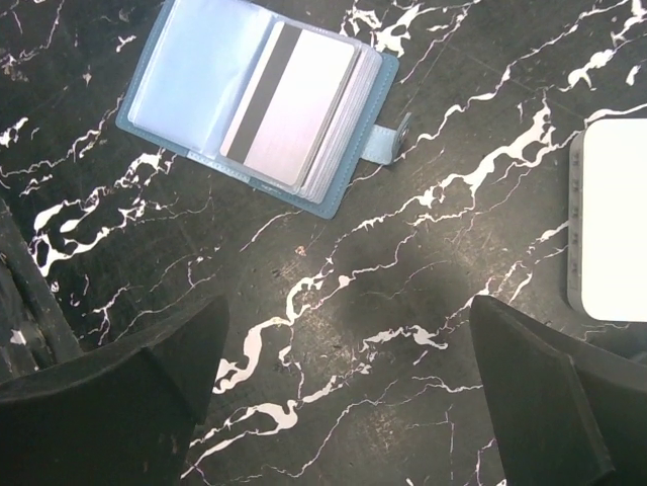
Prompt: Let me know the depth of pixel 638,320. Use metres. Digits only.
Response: 0.210

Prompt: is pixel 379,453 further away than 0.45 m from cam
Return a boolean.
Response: false

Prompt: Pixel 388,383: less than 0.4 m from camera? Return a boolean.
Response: true

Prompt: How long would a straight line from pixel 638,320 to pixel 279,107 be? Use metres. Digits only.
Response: 0.224

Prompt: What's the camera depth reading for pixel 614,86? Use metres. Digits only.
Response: 0.235

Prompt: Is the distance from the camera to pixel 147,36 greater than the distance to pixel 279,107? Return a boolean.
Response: true

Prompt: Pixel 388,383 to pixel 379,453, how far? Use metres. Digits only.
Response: 0.042

